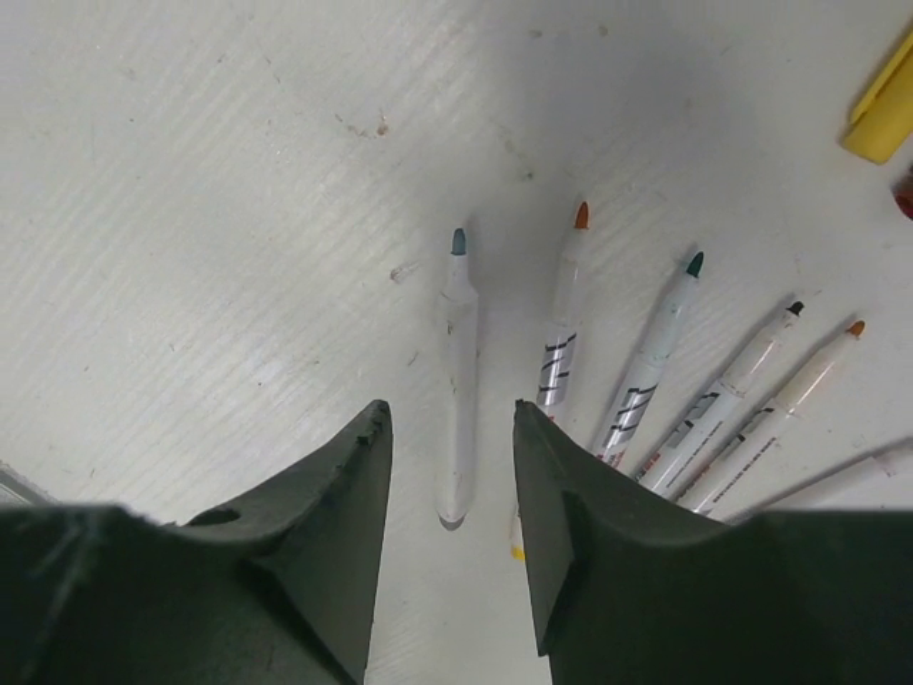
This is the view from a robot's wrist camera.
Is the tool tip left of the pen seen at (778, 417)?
yes
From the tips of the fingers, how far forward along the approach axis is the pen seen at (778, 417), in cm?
1.3 cm
